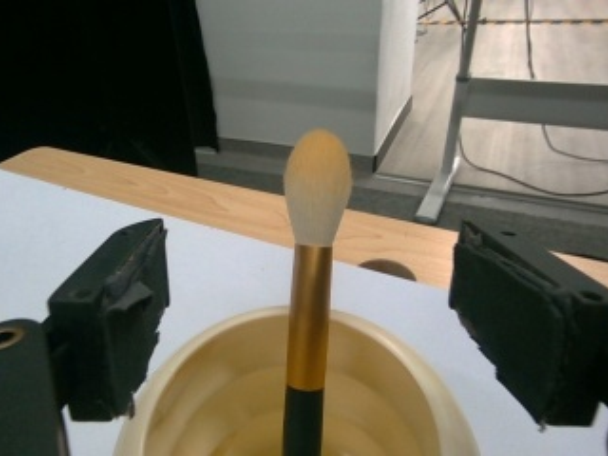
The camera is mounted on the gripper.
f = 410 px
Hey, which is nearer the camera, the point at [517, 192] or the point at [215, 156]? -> The point at [517, 192]
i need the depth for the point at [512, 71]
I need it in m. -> 2.67 m
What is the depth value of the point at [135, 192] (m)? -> 0.46 m
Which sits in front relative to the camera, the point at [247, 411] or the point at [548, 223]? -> The point at [247, 411]
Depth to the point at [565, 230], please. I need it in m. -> 1.46 m
